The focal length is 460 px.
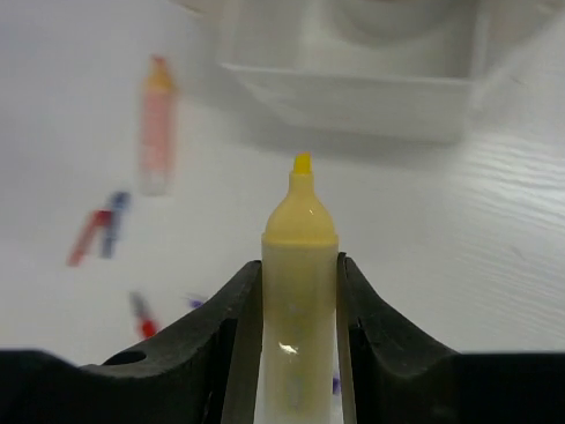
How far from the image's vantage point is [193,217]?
1.069ft

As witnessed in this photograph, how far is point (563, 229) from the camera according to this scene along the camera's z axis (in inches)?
9.94

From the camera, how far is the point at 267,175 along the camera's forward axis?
31.2 cm

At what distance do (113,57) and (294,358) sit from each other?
0.991 feet

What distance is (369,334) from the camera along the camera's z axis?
8.4cm

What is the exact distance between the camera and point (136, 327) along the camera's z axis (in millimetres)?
331

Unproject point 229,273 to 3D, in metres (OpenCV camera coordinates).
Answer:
(-0.036, 0.041, 0.313)

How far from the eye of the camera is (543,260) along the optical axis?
0.254 m

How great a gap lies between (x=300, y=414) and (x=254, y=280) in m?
0.058

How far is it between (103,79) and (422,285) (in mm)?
282

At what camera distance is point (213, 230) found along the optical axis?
0.320 meters

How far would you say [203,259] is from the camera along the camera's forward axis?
1.050 ft

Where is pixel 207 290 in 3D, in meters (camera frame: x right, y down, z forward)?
(-0.051, 0.054, 0.317)

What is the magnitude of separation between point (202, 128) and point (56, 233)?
142 millimetres

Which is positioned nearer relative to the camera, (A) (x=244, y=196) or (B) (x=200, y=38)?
(A) (x=244, y=196)

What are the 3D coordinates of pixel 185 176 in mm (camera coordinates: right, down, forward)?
(-69, -26, 331)

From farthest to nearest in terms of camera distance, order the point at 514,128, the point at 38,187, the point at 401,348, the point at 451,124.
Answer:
1. the point at 38,187
2. the point at 514,128
3. the point at 451,124
4. the point at 401,348

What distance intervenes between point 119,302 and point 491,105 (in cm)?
28.6

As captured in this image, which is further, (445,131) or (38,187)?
(38,187)

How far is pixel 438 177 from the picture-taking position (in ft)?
0.910

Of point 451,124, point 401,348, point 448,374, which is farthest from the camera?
point 451,124

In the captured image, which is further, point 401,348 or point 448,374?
point 401,348

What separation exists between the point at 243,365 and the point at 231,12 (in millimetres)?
185
